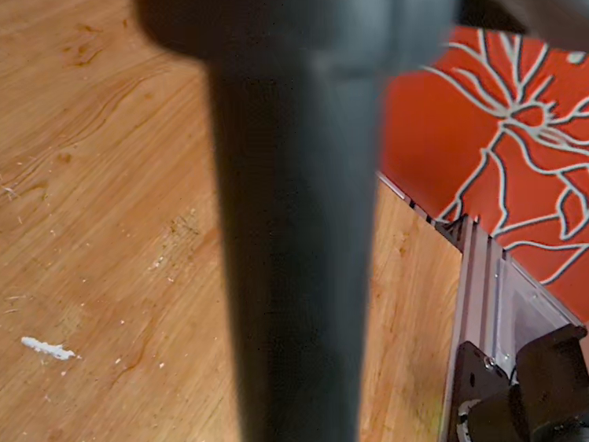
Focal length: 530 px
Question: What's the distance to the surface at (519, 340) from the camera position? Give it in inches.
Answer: Maybe 24.2 in.

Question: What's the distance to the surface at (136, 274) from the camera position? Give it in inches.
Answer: Maybe 15.2 in.

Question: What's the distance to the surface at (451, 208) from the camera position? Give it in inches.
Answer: Maybe 28.2 in.

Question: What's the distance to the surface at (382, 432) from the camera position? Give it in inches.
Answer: Maybe 16.9 in.

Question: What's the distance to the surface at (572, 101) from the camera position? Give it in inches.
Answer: Maybe 23.0 in.

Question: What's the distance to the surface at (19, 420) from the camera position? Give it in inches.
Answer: Maybe 11.8 in.

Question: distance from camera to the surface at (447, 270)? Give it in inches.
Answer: The surface at (447, 270) sits about 23.9 in away.

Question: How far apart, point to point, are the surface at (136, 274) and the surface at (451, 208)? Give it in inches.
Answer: I get 18.5 in.

